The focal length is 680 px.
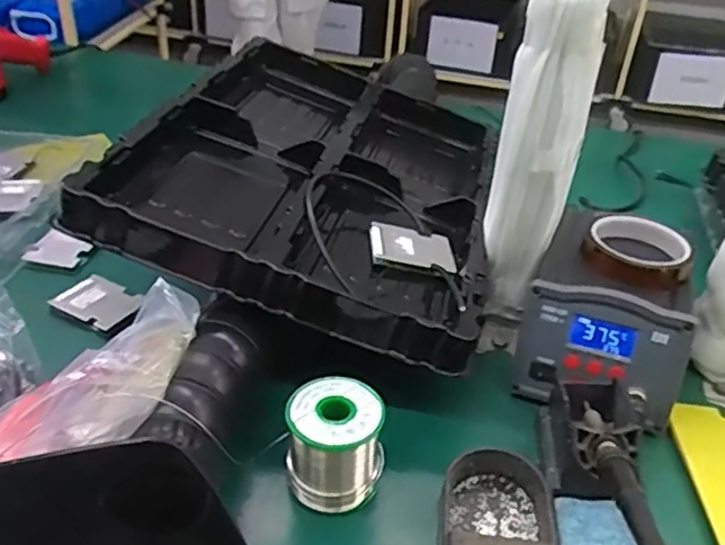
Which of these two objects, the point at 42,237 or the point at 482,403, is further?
the point at 42,237

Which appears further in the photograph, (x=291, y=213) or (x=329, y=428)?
(x=291, y=213)

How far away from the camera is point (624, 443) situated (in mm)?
458

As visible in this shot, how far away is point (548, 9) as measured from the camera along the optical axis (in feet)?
1.663

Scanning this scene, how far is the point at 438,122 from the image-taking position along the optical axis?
906 mm

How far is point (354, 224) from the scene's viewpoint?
68.3cm

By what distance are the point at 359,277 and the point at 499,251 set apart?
130 millimetres

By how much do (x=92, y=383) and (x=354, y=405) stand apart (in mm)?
173

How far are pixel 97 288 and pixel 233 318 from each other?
0.178 metres

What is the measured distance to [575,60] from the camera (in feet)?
1.716

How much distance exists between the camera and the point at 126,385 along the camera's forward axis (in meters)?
0.435

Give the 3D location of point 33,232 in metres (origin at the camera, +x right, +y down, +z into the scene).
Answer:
(-0.357, -0.043, 0.739)

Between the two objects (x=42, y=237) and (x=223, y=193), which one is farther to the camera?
(x=42, y=237)

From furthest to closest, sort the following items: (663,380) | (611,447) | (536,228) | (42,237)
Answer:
(42,237), (536,228), (663,380), (611,447)

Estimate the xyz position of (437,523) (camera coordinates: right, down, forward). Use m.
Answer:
(0.053, 0.178, 0.485)

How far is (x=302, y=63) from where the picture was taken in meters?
0.895

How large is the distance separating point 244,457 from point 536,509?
212mm

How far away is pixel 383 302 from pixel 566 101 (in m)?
0.226

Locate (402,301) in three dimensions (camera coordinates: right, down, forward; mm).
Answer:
(35, 25, 604)

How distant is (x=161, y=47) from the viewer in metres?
1.880

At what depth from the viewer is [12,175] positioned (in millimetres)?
841

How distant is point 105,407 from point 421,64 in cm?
86.2

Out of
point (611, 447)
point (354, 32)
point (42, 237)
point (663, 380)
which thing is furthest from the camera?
point (354, 32)
